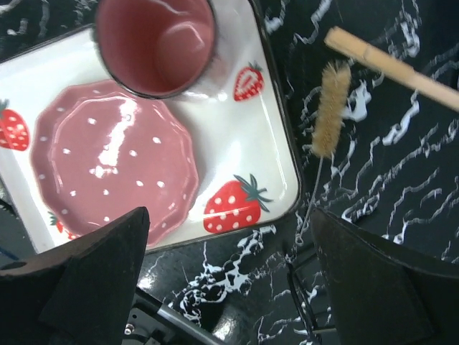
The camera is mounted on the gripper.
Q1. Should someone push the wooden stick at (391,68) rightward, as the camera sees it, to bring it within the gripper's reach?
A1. no

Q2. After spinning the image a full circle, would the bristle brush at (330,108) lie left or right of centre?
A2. right

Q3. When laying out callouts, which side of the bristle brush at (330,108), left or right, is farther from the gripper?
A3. right

